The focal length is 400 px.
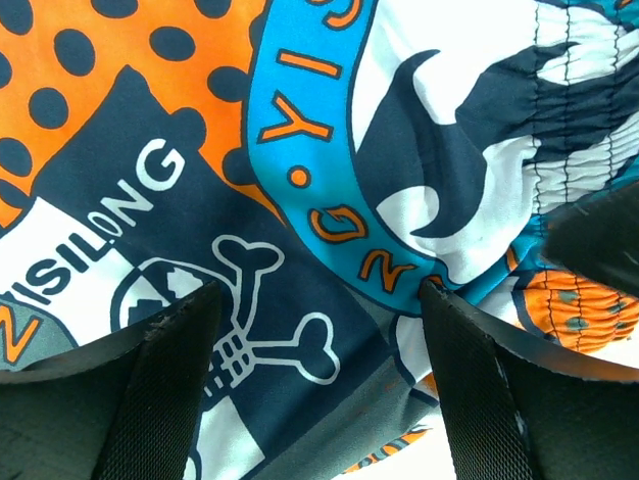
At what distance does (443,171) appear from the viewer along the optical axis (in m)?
0.12

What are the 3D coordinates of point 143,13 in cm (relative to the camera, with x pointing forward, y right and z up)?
(11.7, -5.2, 6.6)

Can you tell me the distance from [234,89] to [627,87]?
0.362 ft

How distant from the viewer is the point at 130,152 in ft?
0.42

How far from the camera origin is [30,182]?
0.13 m

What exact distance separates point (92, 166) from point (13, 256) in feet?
0.15

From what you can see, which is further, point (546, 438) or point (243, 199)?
point (243, 199)

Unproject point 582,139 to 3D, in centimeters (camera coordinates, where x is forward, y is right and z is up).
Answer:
(11.4, 7.6, 2.9)

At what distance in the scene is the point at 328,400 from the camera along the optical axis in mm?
145

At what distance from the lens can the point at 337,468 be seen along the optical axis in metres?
0.15

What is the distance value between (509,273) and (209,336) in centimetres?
10.1

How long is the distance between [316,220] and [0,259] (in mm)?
112

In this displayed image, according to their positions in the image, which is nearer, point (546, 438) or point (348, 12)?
point (546, 438)

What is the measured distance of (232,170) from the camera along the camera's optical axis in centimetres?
12.9

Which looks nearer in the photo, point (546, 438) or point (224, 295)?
point (546, 438)

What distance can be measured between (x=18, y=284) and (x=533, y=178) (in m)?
0.18

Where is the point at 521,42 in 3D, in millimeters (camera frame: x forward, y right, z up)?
(111, 56, 55)

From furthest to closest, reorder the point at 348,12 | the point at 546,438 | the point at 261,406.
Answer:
the point at 261,406 → the point at 348,12 → the point at 546,438

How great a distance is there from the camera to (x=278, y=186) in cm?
12.9

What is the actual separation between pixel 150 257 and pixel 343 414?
0.09 metres

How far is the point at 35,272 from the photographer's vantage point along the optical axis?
0.465 ft

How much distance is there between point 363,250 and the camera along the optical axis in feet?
0.44

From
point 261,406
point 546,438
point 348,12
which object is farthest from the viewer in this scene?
point 261,406
